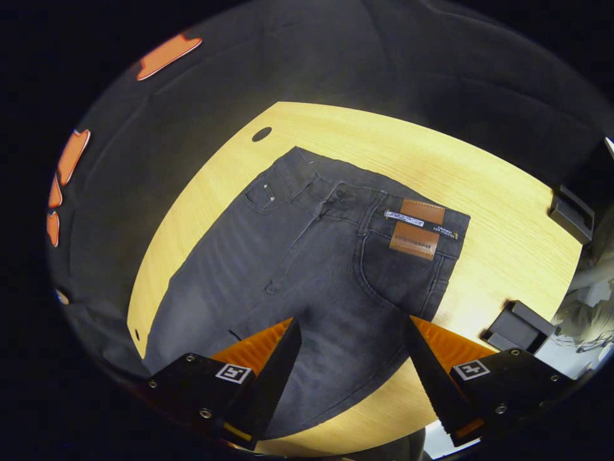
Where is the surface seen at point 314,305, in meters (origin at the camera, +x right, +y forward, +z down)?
(0.006, 0.194, 0.085)

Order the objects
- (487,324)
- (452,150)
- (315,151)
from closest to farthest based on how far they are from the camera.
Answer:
1. (487,324)
2. (452,150)
3. (315,151)

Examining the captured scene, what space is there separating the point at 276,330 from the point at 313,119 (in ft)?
1.377

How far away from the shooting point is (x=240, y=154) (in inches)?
16.83

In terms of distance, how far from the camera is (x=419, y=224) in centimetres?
17.4

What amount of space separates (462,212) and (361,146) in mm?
188

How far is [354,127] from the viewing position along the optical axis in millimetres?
308

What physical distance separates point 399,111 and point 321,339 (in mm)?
717

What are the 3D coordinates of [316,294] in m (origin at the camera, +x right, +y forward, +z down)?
(0.008, 0.199, 0.074)

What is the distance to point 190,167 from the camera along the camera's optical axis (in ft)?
1.493

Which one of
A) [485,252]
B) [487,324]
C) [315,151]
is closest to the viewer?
[487,324]

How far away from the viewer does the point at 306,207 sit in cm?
25.8

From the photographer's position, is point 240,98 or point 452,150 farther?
point 240,98

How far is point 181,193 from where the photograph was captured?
49.6cm

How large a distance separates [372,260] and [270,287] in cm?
12.5

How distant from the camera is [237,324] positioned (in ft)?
0.766

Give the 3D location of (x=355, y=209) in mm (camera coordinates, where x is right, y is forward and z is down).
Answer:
(51, 214, -26)

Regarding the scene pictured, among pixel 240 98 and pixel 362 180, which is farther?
pixel 240 98

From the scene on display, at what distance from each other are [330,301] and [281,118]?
0.466m

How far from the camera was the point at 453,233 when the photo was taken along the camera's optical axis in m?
0.159

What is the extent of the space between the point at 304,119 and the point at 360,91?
320 millimetres

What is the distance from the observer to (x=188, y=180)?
0.483 metres
